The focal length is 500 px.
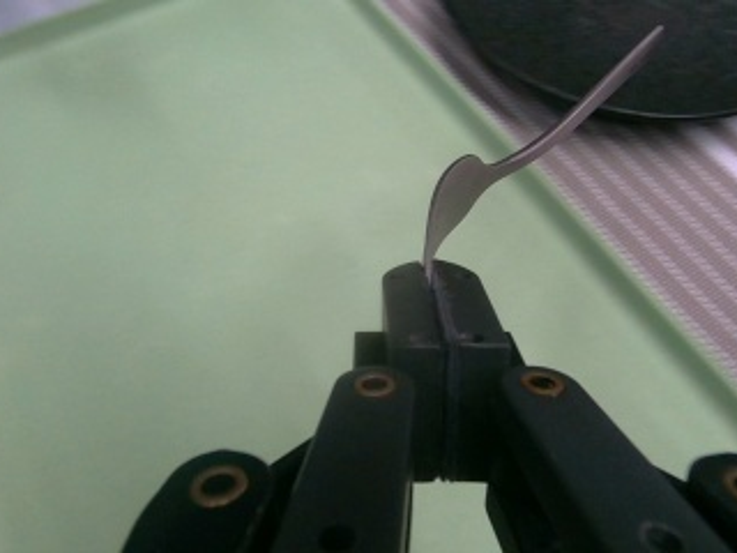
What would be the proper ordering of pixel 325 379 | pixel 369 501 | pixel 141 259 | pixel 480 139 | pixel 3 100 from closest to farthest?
pixel 369 501 → pixel 325 379 → pixel 141 259 → pixel 480 139 → pixel 3 100

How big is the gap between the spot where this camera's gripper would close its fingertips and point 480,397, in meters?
0.04

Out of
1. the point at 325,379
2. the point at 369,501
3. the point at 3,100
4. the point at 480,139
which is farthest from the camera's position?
the point at 3,100

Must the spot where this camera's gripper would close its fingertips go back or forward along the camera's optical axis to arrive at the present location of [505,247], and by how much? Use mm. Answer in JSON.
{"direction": "forward", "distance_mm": 100}

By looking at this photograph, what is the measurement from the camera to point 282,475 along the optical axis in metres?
0.06

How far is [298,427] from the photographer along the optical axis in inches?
7.18

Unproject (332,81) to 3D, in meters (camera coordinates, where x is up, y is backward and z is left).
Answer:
(0.101, -0.261, 0.018)

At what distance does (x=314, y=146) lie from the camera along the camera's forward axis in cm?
24.1

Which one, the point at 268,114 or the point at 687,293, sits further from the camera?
the point at 268,114

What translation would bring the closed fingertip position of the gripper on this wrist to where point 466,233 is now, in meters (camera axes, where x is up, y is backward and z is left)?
(0.025, -0.104, -0.031)

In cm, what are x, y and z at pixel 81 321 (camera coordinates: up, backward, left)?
(-1.8, -20.4, 11.5)

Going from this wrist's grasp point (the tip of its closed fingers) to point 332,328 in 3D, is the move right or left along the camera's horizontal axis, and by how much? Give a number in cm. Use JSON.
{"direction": "left", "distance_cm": 2.6}

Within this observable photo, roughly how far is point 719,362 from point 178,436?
0.649ft

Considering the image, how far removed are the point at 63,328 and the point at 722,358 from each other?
260 mm

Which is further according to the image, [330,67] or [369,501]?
[330,67]

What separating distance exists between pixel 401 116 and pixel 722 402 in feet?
0.60

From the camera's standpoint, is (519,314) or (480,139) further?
(480,139)

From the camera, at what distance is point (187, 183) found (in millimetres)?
234

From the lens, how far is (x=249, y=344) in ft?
0.65

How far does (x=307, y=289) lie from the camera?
8.16 inches

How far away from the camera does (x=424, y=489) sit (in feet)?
0.56

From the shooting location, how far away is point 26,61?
10.78 inches

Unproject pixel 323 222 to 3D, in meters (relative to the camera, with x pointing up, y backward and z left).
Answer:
(0.024, -0.222, 0.020)

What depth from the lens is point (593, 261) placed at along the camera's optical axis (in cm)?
20.5

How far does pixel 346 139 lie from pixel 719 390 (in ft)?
0.61

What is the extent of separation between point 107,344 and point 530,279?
172 millimetres

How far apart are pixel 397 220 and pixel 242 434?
4.24 inches
